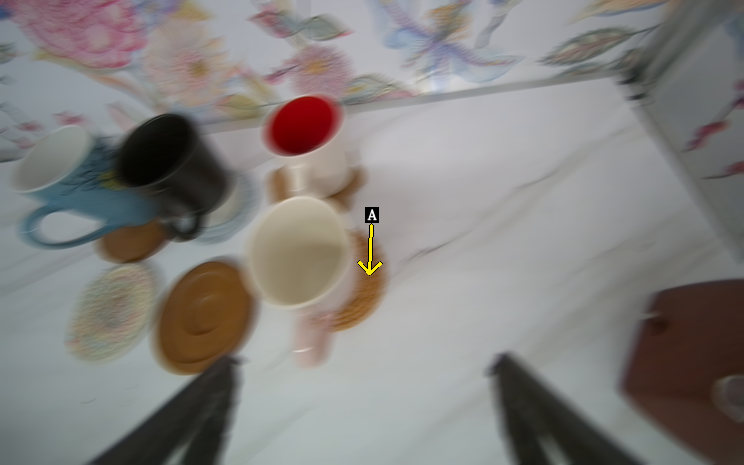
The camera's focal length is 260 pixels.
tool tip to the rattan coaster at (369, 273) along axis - 6.5 inches
